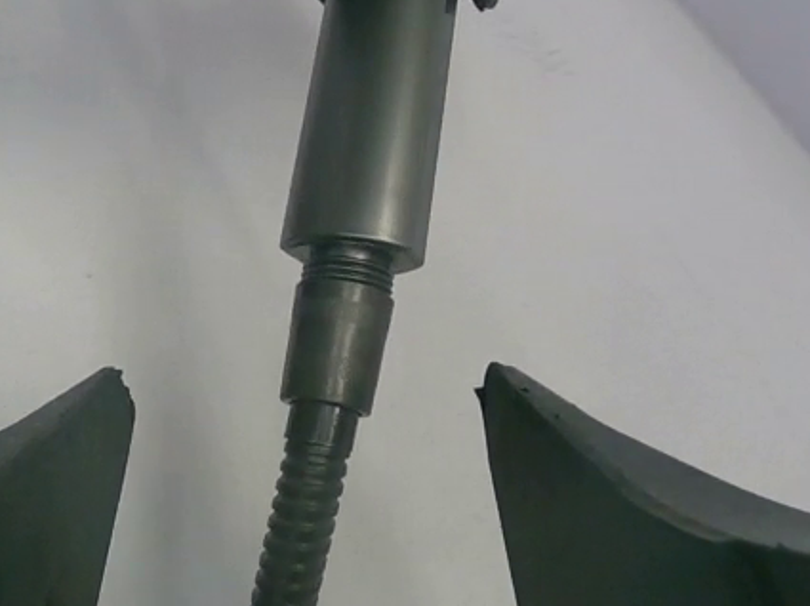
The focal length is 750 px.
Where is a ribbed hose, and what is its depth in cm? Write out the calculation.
Pixel: (319, 429)
Endpoints: (259, 570), (320, 583)
Size in pixels = √((320 − 259)² + (583 − 570)²) = 62 px
Physical size ≈ 1.2 cm
Distance = focal length × physical size / size in pixels = 750 × 1.2 / 62 = 14.5 cm
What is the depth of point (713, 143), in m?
0.555
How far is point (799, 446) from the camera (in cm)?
40.5
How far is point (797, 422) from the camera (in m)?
0.417
